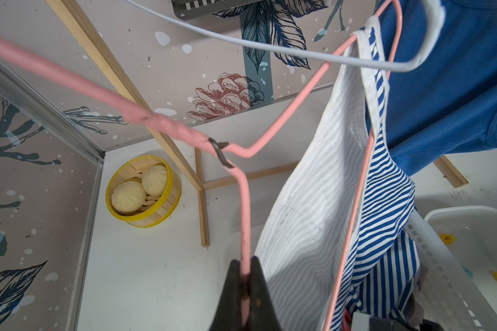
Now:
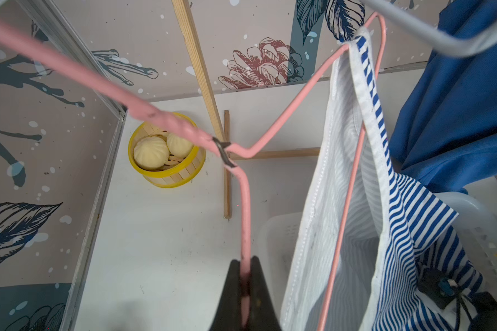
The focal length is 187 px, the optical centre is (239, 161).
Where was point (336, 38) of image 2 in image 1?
[286, 63]
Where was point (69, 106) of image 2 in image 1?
[45, 167]
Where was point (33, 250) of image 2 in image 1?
[20, 315]
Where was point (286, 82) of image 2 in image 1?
[250, 107]
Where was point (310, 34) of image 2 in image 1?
[261, 64]
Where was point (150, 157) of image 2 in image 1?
[127, 202]
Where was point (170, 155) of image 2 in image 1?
[147, 196]
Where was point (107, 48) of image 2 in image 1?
[77, 106]
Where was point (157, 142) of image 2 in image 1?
[132, 187]
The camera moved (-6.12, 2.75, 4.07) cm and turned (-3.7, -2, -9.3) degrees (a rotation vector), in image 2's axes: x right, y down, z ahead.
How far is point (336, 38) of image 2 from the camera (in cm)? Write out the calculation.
Same point in image 1: (286, 63)
Lens distortion: small, but non-square pixels can throw off triangulation
Depth ≈ 53.6 cm
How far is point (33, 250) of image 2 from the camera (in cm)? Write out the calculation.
Same point in image 1: (20, 315)
Lens distortion: small, but non-square pixels can throw off triangulation
Depth ≈ 34.1 cm
